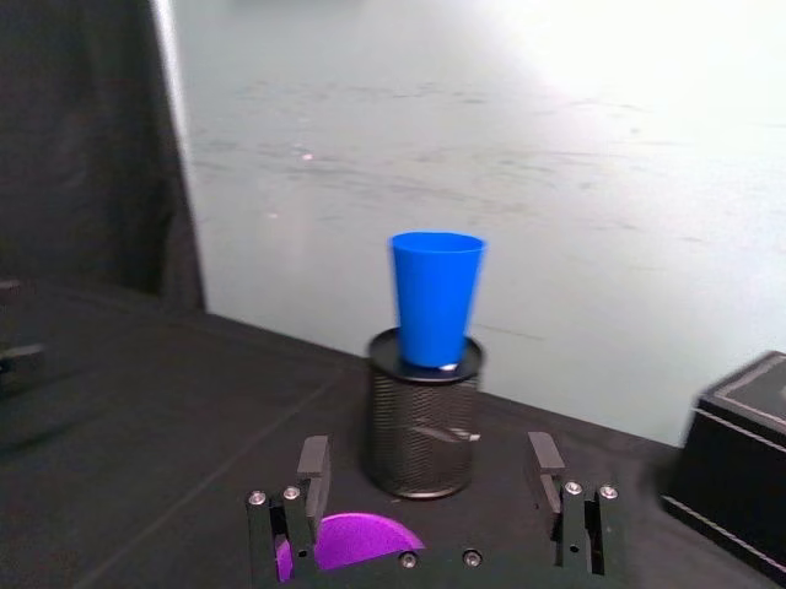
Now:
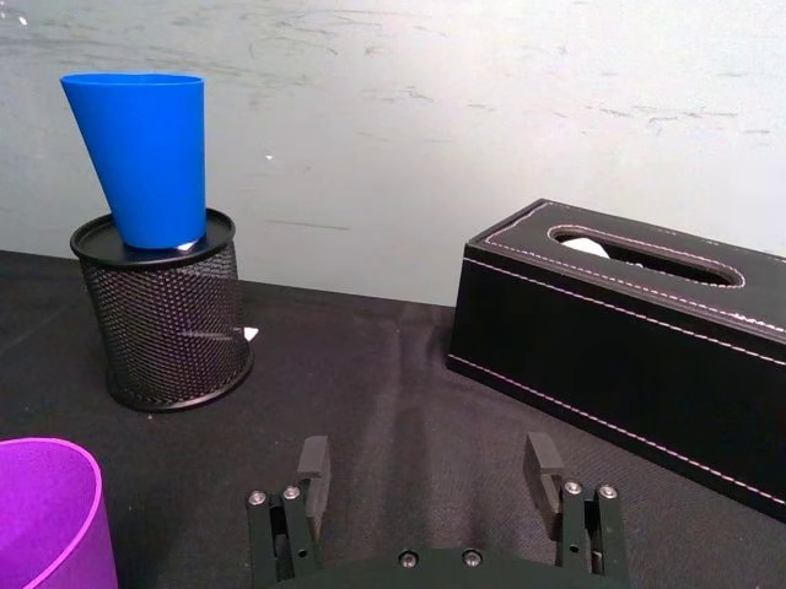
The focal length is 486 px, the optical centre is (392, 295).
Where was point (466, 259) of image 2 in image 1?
[697, 410]
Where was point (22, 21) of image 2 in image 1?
[308, 157]
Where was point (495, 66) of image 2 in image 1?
[715, 204]
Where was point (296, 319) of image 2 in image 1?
[509, 432]
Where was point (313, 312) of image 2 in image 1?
[523, 427]
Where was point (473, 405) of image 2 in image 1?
[693, 557]
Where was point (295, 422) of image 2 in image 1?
[515, 533]
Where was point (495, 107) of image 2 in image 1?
[712, 241]
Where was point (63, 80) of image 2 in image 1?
[393, 244]
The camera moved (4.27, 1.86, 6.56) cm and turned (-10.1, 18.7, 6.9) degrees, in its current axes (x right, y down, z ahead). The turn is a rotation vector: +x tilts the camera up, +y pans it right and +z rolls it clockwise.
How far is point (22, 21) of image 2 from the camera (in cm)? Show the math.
In image 1: (308, 157)
Lens distortion: small
Corrected for the turn = (308, 157) rotated by (10.1, -18.7, -6.9) degrees = (88, 56)
Disparity in x = 88 − 22 = 66 px
Pixels from centre = 88 − 392 = -304 px
Depth = (focal length × move right − pixels from centre × move ahead) / disparity = (486 × 4.27 − (-304) × 6.56) / 66 = (2075.22 − (-1994.24)) / 66 = 4069.46 / 66 = 61.7 cm
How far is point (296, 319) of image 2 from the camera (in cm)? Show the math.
In image 1: (509, 432)
Lens distortion: small
Corrected for the turn = (509, 432) rotated by (10.1, -18.7, -6.9) degrees = (357, 335)
Disparity in x = 357 − 296 = 61 px
Pixels from centre = 357 − 392 = -35 px
Depth = (focal length × move right − pixels from centre × move ahead) / disparity = (486 × 4.27 − (-35) × 6.56) / 61 = (2075.22 − (-229.6)) / 61 = 2304.82 / 61 = 37.8 cm
